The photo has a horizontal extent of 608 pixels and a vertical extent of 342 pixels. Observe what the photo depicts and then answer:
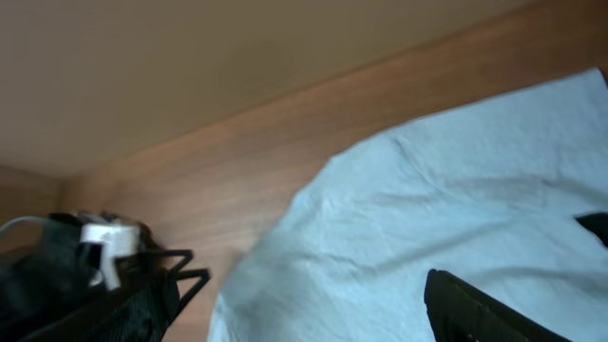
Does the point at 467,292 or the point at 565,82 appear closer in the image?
the point at 467,292

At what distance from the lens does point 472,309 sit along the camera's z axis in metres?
0.071

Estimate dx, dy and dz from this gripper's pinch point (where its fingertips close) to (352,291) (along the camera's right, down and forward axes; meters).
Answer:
(0.069, 0.126, 0.312)

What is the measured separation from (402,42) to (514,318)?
17.19 inches

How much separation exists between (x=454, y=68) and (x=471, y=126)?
0.089 metres

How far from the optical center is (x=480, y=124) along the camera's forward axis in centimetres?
38.6

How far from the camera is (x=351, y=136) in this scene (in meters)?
0.471

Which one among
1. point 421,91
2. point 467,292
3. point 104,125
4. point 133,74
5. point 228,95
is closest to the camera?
point 467,292

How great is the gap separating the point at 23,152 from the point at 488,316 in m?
0.973

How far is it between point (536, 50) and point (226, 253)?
0.531m

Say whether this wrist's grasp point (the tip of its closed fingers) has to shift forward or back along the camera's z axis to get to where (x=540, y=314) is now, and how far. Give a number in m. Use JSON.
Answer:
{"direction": "forward", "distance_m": 0.216}

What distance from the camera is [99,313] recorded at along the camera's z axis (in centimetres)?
6.2

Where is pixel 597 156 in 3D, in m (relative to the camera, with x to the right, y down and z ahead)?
(0.310, -0.014, 0.320)

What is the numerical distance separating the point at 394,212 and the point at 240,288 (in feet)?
0.894

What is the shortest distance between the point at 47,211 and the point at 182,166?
0.560 meters

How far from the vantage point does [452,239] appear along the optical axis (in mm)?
367

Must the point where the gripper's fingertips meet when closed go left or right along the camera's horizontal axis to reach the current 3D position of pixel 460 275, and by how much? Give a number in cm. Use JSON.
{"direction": "right", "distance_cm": 18.4}

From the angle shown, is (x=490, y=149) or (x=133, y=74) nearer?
(x=490, y=149)

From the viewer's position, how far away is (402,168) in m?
0.420

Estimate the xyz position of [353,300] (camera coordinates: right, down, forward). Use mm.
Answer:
(69, 172, 404)

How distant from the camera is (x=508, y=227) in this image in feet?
1.125

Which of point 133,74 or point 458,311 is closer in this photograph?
point 458,311

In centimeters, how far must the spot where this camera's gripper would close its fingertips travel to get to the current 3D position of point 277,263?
39.5

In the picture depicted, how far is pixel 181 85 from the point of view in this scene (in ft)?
1.651

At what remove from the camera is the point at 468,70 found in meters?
0.410

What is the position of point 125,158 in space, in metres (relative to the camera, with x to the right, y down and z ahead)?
(-0.437, -0.029, 0.763)

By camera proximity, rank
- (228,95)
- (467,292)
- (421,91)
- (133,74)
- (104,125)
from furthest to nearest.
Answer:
(104,125), (228,95), (133,74), (421,91), (467,292)
